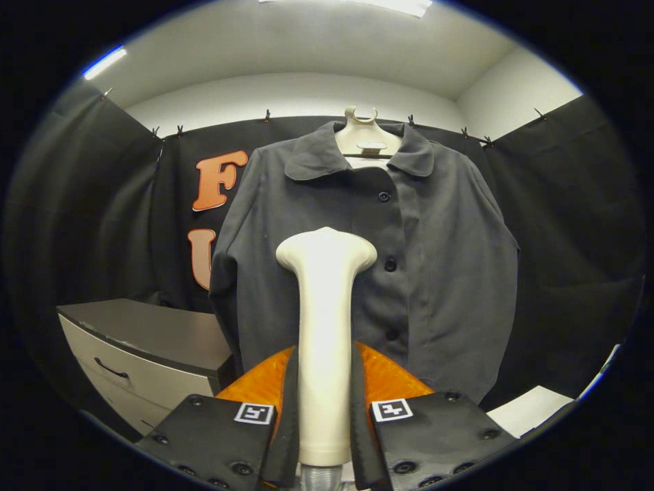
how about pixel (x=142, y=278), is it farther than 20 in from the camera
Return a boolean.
True
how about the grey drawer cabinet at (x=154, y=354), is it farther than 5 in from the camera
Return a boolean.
True
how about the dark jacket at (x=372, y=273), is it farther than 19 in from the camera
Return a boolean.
False
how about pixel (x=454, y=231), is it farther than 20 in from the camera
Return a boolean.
False
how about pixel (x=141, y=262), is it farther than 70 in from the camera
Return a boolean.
False
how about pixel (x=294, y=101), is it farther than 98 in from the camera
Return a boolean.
False
